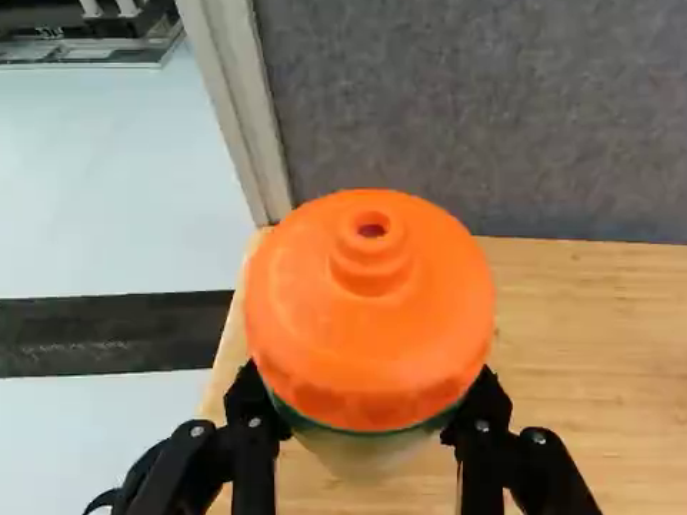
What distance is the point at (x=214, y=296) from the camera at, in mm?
1171 mm
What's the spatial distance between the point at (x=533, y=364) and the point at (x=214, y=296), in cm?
107.5 cm
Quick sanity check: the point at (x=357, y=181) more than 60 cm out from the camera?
no
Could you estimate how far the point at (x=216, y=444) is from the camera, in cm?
11.8 cm
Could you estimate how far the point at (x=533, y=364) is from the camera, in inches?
10.9 in
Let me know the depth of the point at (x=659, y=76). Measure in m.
0.244 m
